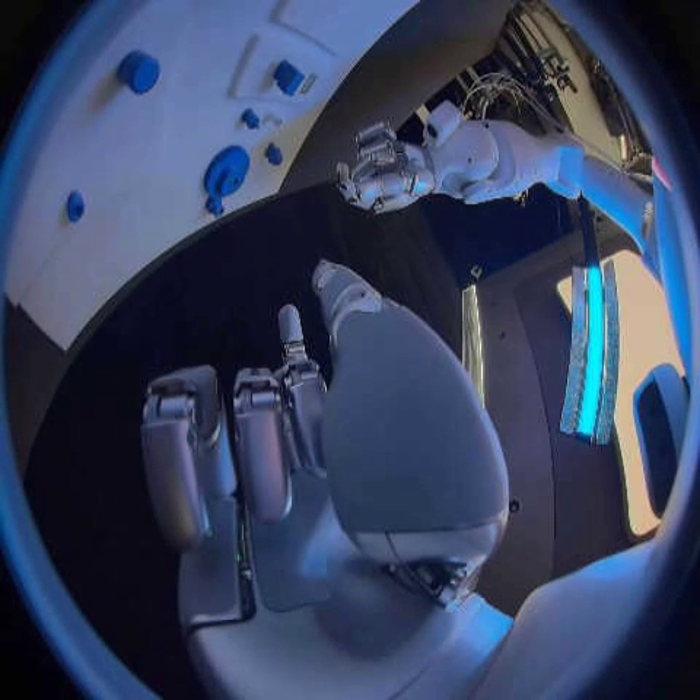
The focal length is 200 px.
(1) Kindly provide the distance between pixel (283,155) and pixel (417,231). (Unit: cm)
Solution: Between pixel (283,155) and pixel (417,231), the distance is 199.7cm.
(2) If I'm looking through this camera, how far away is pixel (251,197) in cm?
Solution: The picture puts pixel (251,197) at a depth of 26.6cm.
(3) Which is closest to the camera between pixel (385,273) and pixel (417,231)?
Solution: For pixel (385,273) versus pixel (417,231), closer to the camera is pixel (385,273).
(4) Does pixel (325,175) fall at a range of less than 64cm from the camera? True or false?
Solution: true
